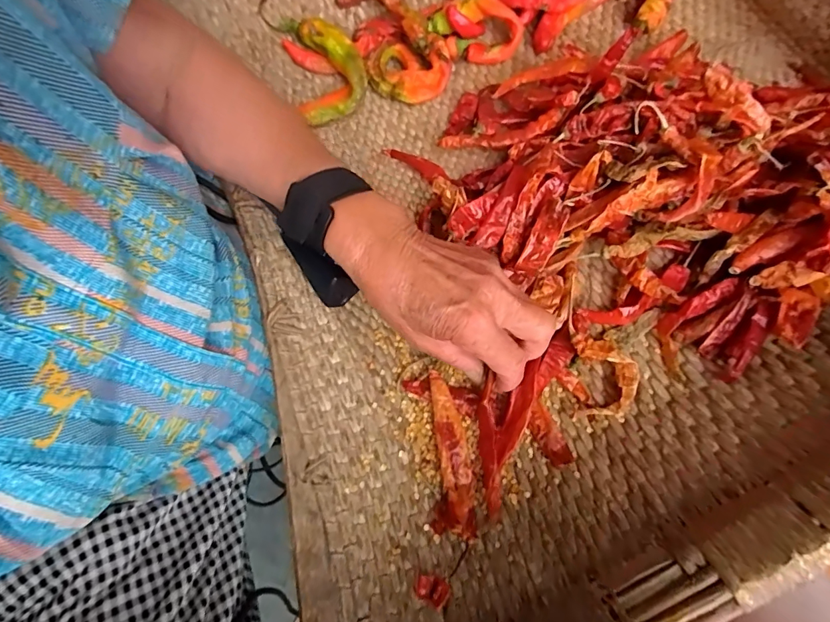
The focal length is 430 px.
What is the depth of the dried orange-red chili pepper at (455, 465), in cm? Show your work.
Edge pixels: (434, 370), (439, 532)
Physical size ≈ 10.7 cm
Apparent size = √((439 - 434)² + (532 - 370)²) = 162 px
Distance = focal length × physical size / apparent size = 430 × 10.7 / 162 = 28.4 cm
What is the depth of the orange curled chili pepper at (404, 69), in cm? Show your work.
Edge pixels: (368, 62), (446, 86)
Physical size ≈ 7.9 cm
Apparent size = √((446 - 368)² + (86 - 62)²) = 82 px
Distance = focal length × physical size / apparent size = 430 × 7.9 / 82 = 41.4 cm
